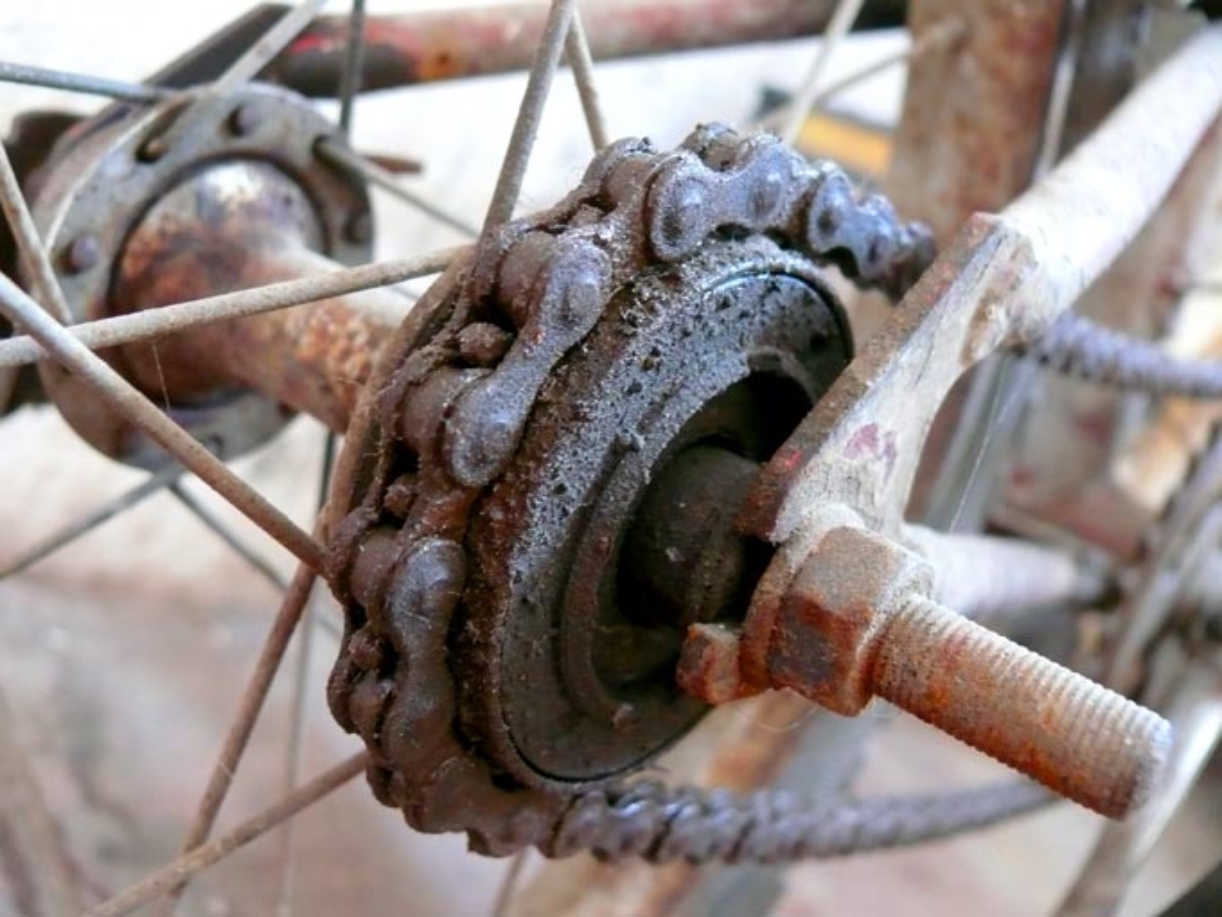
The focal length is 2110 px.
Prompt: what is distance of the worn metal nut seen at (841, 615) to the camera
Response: 182 mm

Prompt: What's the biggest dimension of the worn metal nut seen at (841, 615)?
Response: 16 mm

